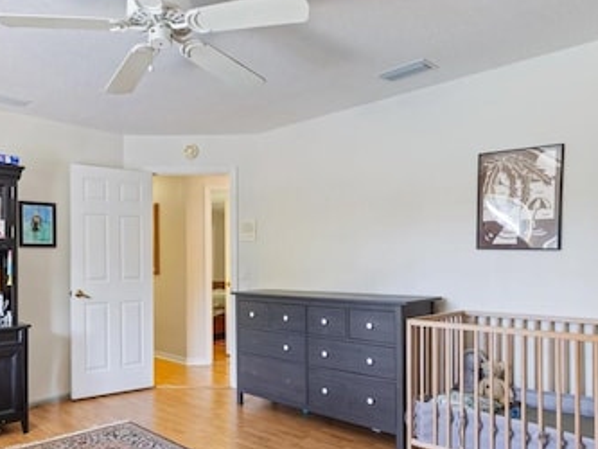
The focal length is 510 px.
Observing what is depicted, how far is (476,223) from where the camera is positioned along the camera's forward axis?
11.4 feet

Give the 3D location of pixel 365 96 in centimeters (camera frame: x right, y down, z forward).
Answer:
(46, -91, 389)

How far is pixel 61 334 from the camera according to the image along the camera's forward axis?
13.5ft

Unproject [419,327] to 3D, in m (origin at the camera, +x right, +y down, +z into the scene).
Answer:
(0.67, 0.60, 3.00)

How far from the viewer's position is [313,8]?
99.5 inches

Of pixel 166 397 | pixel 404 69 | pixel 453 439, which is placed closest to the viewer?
pixel 453 439

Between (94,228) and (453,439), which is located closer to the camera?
(453,439)

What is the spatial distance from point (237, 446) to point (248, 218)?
7.31 feet

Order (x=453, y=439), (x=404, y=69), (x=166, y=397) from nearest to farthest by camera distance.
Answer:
1. (x=453, y=439)
2. (x=404, y=69)
3. (x=166, y=397)

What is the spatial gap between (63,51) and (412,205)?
2.47 meters

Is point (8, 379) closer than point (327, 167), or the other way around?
point (8, 379)

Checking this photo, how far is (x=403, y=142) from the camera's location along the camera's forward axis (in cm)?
388

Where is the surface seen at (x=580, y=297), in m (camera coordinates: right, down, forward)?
(1.56, 0.42, 3.06)

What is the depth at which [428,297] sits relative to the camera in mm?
3621

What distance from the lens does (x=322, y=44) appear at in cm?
293

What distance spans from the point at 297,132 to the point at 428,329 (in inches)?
86.9

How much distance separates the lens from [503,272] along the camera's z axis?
11.0ft

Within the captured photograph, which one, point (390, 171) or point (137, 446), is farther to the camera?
point (390, 171)

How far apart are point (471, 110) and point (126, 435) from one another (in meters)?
3.12

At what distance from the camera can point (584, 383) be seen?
2.97m

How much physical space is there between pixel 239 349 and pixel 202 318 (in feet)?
5.91

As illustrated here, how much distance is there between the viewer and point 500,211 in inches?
133

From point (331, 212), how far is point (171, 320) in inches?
110
